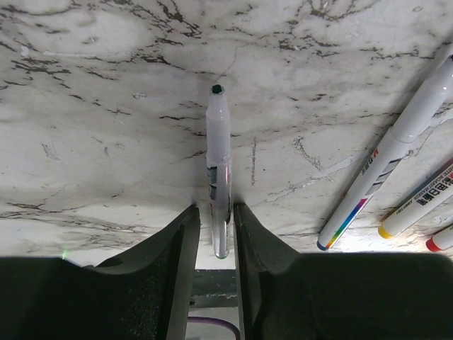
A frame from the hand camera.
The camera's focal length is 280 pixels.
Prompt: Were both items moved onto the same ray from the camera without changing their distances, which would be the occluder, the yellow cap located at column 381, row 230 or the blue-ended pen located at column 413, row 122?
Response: the blue-ended pen

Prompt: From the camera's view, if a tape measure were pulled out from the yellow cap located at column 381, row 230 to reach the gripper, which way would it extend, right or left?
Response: left

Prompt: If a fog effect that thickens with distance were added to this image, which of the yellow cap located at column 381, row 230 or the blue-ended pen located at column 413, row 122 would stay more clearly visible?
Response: the blue-ended pen

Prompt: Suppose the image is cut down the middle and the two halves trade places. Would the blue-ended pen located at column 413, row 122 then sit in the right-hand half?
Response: no

